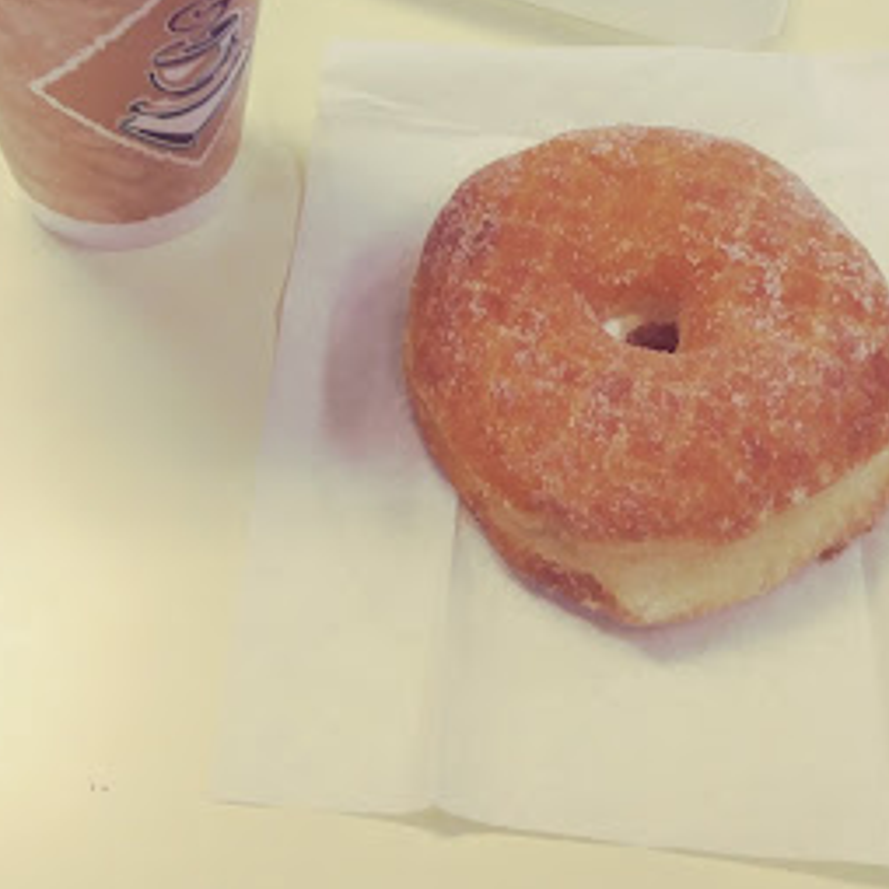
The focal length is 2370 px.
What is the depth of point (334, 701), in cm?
40.6
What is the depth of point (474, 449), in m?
0.425
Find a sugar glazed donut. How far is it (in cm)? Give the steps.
Pixel: (656, 369)
Edges: (442, 211), (869, 526)
Apparent size = √((869 − 442)² + (526 − 211)²) = 531 px
True size ≈ 9.6 cm
Depth = focal length × true size ÷ apparent size = 2370 × 9.6 ÷ 531 = 42.8 cm
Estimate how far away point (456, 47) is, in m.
0.522
